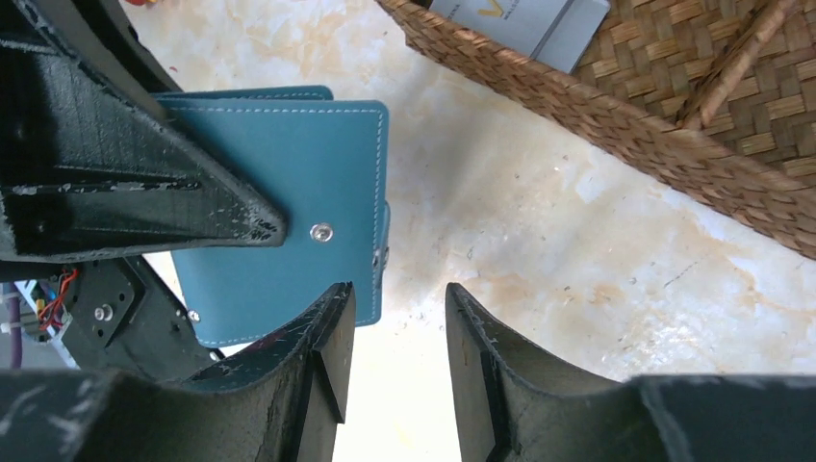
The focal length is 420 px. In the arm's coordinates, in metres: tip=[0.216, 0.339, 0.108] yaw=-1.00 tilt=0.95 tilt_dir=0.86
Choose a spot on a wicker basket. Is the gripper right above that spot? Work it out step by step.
Wicker basket: pixel (703, 53)
Spot straight below the gripper: (459, 274)
Error right in the image ≈ 0.117 m
Error up in the image ≈ 0.107 m
Image right, in the arm's axes = (cos(yaw), sin(yaw)) = (cos(-1.00), sin(-1.00)) = (0.540, -0.841)
Image up, in the arm's axes = (-sin(yaw), cos(yaw)) = (0.841, 0.540)
Move = error right × image right + error up × image up = 0.117 × (0.540, -0.841) + 0.107 × (0.841, 0.540) = (0.153, -0.041) m
Target = tip + move = (0.216, 0.339) + (0.153, -0.041) = (0.369, 0.298) m
Distance to move = √(0.153² + (-0.041)²) = 0.158 m
Lined up (within 0.02 m)? 0.158 ≥ 0.02, so no
